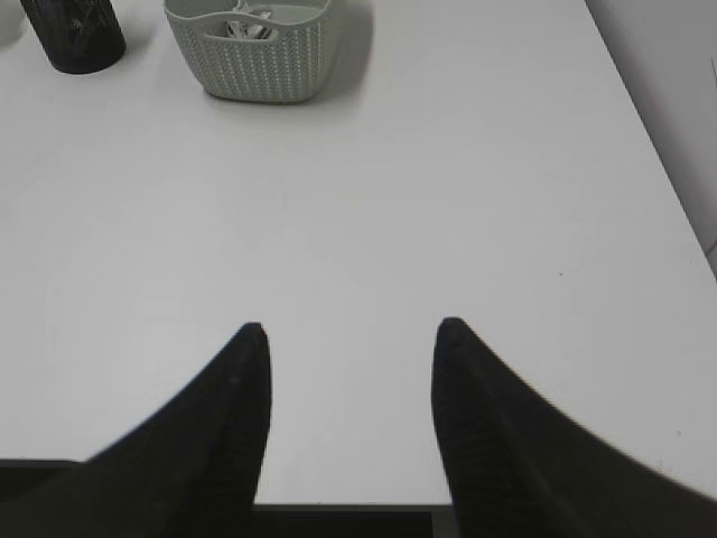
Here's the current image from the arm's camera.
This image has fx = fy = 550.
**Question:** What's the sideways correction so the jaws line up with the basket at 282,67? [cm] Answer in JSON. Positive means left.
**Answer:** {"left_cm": 5.6}

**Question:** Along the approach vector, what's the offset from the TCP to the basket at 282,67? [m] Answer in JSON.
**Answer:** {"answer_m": 0.411}

